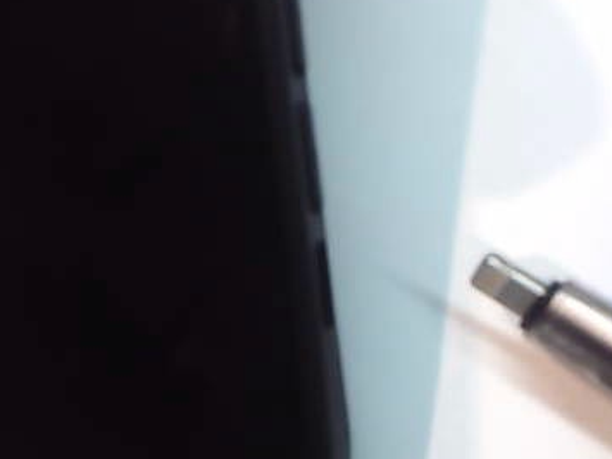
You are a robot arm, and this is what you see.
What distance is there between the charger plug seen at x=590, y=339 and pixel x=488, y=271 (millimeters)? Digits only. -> 12
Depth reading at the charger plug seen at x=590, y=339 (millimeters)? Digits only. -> 84
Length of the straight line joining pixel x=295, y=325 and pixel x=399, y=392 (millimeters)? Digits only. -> 17
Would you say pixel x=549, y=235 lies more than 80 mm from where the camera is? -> yes
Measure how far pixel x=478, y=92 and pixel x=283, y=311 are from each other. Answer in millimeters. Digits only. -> 38
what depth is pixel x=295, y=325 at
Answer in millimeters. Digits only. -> 93
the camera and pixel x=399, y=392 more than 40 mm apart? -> yes
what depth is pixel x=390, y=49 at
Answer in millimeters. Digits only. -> 107
